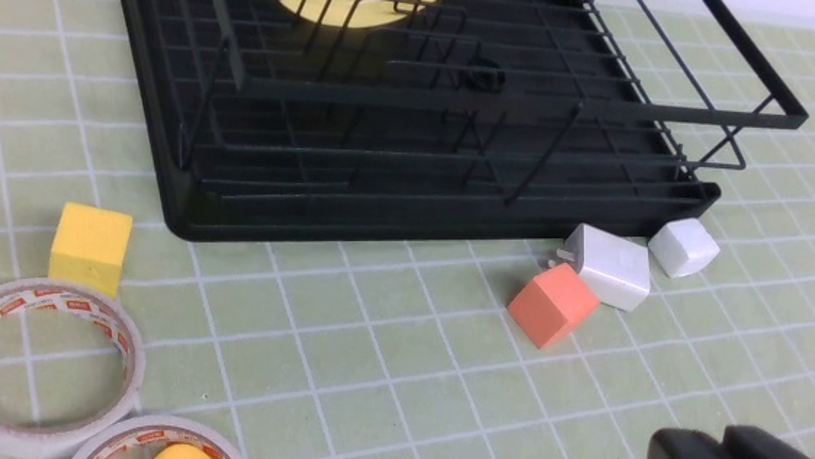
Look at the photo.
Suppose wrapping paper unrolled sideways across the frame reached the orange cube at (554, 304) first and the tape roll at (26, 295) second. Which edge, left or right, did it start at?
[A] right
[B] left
A
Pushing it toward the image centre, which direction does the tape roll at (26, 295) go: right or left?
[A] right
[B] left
A
